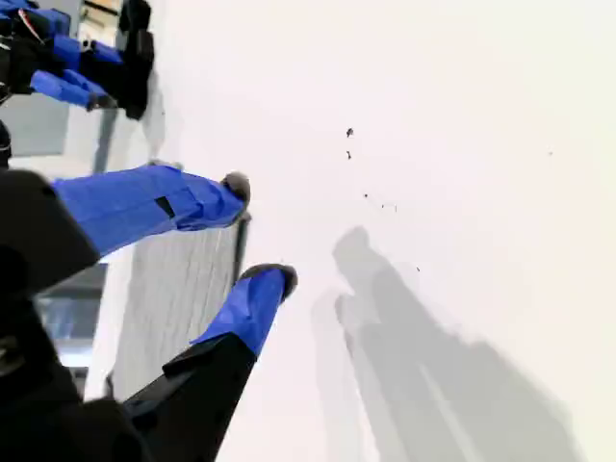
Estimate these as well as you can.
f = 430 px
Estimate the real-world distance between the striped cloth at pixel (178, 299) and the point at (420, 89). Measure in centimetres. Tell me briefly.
Straight line: 28.5 centimetres.
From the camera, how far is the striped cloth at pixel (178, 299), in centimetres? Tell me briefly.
Approximately 36.3 centimetres.
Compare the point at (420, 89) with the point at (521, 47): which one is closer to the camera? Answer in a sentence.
Pretty sure it's the point at (521, 47).
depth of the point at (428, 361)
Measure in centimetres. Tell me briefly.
Around 12.3 centimetres.
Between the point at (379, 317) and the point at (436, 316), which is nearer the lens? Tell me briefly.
Going with the point at (436, 316).
